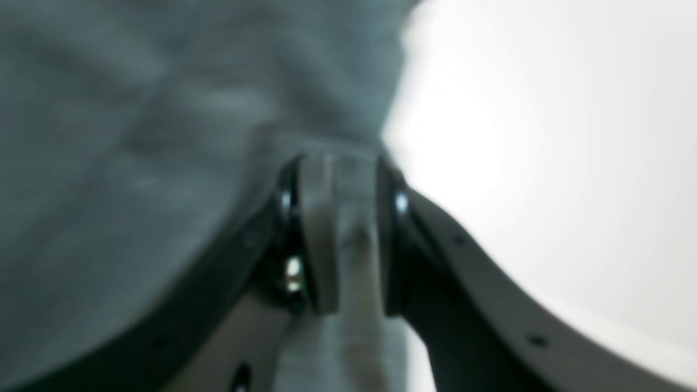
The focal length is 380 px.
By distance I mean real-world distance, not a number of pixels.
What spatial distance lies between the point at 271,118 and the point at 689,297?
28.2 centimetres

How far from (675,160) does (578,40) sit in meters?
0.102

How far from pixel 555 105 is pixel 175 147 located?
0.553 ft

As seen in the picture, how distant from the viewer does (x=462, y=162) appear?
0.549 ft

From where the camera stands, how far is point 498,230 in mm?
177

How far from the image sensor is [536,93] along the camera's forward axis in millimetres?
177

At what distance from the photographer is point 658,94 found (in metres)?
0.205

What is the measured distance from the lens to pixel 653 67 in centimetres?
20.2

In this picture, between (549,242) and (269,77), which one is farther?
(549,242)

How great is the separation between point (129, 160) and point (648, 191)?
0.258m

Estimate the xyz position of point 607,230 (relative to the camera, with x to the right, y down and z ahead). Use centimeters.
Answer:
(14.1, 1.9, 20.2)

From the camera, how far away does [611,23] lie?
7.38 inches

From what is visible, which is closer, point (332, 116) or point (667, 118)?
point (332, 116)

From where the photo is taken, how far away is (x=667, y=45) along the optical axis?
0.203 metres

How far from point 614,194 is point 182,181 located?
0.214 metres

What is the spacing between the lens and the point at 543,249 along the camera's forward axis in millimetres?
187

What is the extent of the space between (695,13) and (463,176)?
0.574ft

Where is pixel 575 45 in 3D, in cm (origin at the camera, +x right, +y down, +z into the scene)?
(10.9, -7.2, 18.1)

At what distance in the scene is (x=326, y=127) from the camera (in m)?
0.137

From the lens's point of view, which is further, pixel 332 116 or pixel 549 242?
pixel 549 242

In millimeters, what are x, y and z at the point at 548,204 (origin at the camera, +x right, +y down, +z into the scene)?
(100, 5, 186)
